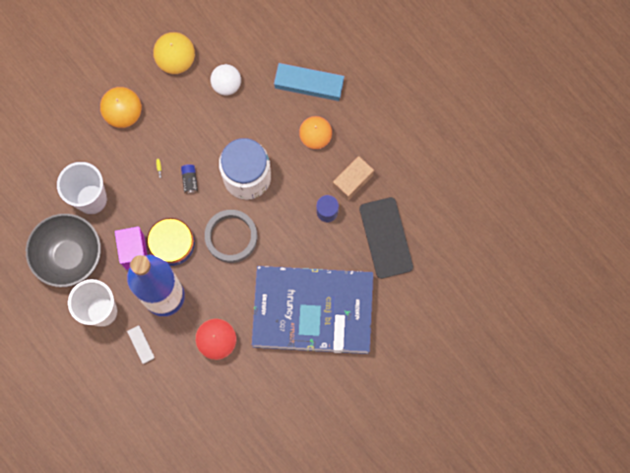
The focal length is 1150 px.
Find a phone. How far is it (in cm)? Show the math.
Location: (386, 237)
Edges: (376, 200), (395, 274)
Size in pixels = √((395 - 376)² + (274 - 200)²) = 76 px
True size ≈ 14.4 cm
Depth = focal length · true size / size in pixels = 1150 · 14.4 / 76 = 217.9 cm
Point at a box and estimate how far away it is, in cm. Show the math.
Location: (352, 178)
Edges: (339, 192), (367, 164)
Size in pixels = √((367 - 339)² + (192 - 164)²) = 40 px
True size ≈ 7.4 cm
Depth = focal length · true size / size in pixels = 1150 · 7.4 / 40 = 212.8 cm
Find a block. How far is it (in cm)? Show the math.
Location: (130, 245)
Edges: (118, 250), (145, 246)
Size in pixels = √((145 - 118)² + (250 - 246)²) = 27 px
True size ≈ 4.9 cm
Depth = focal length · true size / size in pixels = 1150 · 4.9 / 27 = 208.7 cm
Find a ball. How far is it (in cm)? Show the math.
Location: (225, 80)
Edges: (211, 79), (240, 79)
Size in pixels = 240 - 211 = 29 px
True size ≈ 5.5 cm
Depth = focal length · true size / size in pixels = 1150 · 5.5 / 29 = 218.1 cm
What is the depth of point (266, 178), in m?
2.083
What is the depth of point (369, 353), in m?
2.083
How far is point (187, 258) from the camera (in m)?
2.111
